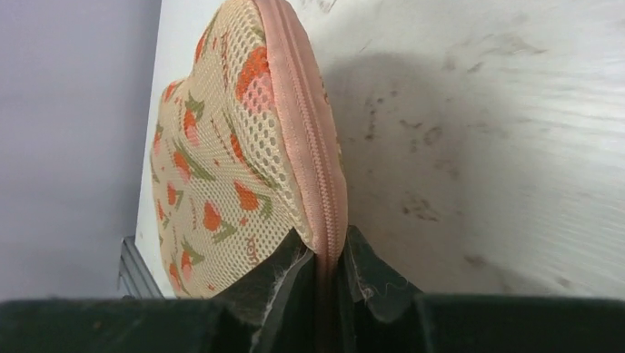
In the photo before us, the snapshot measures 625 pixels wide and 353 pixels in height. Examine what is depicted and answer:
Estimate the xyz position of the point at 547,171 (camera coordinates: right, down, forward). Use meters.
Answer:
(0.080, -0.002, 0.130)

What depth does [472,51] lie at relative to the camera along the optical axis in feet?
0.508

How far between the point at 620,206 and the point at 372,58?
5.04 inches

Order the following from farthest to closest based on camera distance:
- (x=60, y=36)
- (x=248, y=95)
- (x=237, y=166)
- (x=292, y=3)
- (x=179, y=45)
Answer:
(x=60, y=36) → (x=179, y=45) → (x=292, y=3) → (x=237, y=166) → (x=248, y=95)

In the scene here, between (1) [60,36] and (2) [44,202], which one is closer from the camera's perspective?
(1) [60,36]

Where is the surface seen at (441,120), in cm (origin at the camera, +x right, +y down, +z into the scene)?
(5.5, -2.4, 16.6)

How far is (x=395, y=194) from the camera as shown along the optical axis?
185 millimetres

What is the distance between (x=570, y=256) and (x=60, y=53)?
0.580 meters

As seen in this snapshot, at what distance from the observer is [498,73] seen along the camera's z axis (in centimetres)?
14.6

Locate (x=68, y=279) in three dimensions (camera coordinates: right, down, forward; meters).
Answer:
(-0.355, 0.150, 0.586)

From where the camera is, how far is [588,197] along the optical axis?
12.0 cm

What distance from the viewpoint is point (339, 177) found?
112 millimetres

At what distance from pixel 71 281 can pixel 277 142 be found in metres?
0.610

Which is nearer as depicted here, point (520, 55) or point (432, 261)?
point (520, 55)

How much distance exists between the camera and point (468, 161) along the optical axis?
155 mm

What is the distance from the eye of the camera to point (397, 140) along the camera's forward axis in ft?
0.609

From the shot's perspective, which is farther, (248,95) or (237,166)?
(237,166)

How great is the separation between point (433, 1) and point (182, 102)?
149 millimetres

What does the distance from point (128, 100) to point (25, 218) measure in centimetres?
20.5

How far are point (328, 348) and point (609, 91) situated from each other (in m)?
0.116

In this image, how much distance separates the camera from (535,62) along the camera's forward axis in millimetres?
135

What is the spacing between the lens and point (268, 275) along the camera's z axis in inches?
3.63

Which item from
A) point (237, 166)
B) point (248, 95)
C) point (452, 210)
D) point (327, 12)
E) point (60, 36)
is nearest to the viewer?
point (248, 95)
